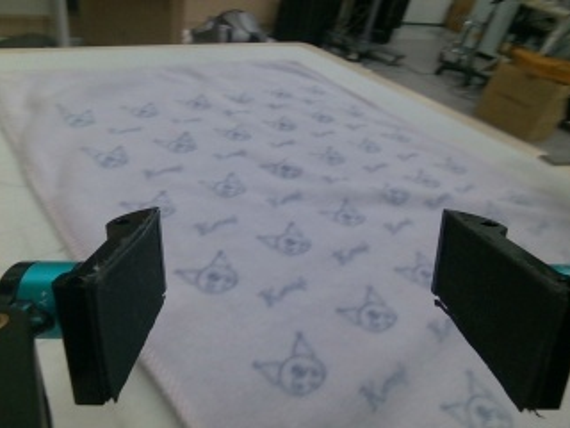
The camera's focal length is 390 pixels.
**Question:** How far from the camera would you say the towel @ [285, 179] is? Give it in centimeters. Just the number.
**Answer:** 28.4

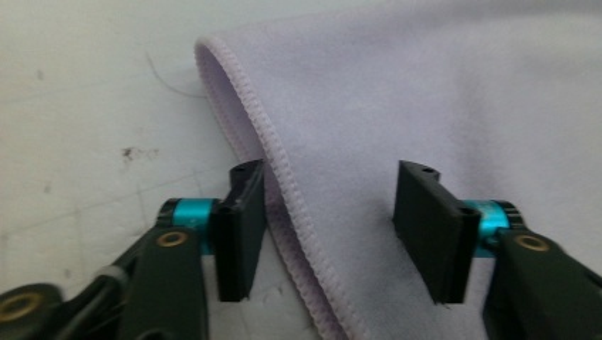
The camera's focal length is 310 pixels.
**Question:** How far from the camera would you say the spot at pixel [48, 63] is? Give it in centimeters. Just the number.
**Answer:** 13.3

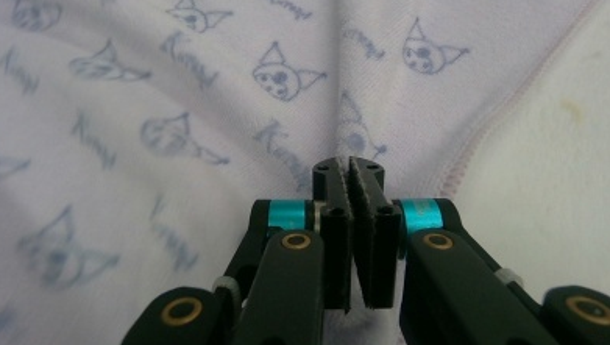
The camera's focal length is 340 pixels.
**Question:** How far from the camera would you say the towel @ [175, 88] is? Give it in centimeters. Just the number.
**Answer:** 12.9

